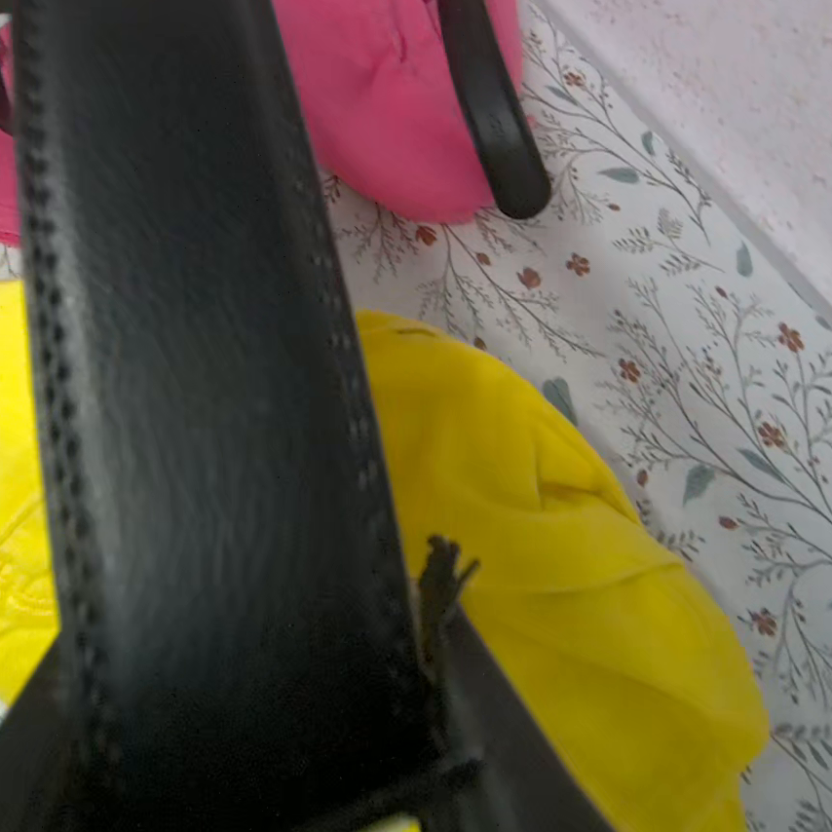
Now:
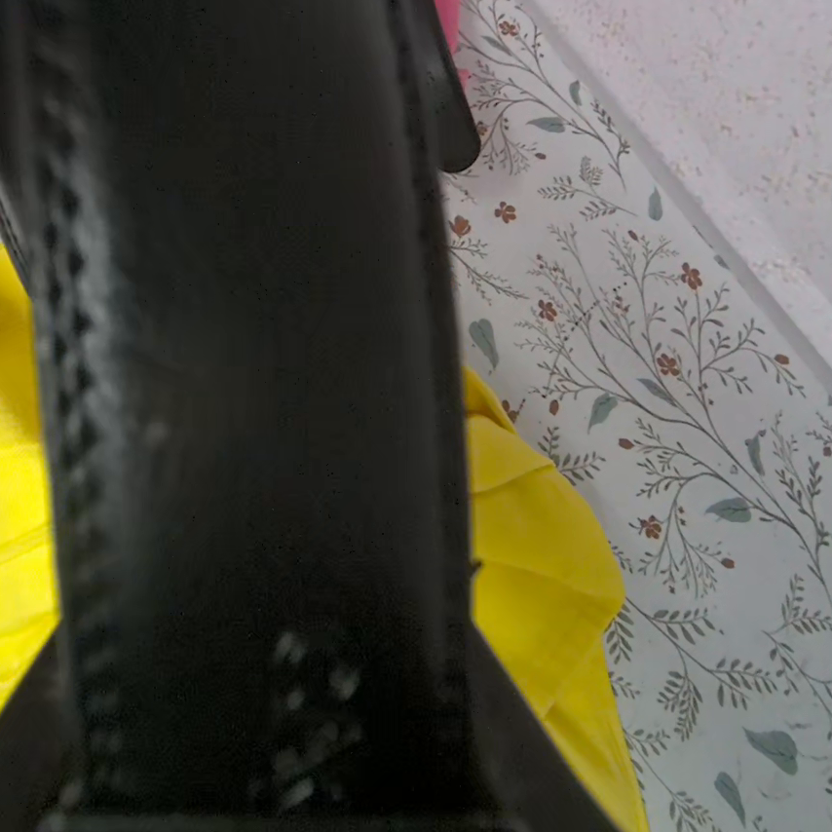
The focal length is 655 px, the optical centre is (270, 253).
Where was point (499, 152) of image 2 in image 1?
[568, 202]
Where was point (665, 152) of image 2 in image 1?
[750, 206]
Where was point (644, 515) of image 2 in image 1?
[755, 608]
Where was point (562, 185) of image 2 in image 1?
[639, 238]
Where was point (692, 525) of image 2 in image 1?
[813, 622]
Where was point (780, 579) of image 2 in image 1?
out of view
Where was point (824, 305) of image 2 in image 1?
out of view
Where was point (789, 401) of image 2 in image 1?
out of view
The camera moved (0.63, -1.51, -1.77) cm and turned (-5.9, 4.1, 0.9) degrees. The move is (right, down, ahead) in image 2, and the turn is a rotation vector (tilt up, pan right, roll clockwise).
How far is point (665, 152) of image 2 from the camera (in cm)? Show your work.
In image 1: (750, 206)
Lens distortion: small
With the camera's turn undone = (750, 206) rotated by (5.9, -4.1, -0.9) degrees = (686, 134)
Parallax in x = 686 - 665 = 21 px
Pixels from centre = 686 - 270 = 416 px
Depth = (focal length * move right - pixels from centre * move ahead) / parallax = (655 * 0.63 - 416 * (-1.77)) / 21 = (412.65 - (-736.32)) / 21 = 1148.97 / 21 = 54.7 cm
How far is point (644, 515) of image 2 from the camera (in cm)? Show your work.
In image 1: (755, 608)
Lens distortion: small, but non-square pixels can throw off triangulation
Estimated depth: about 41.2 cm
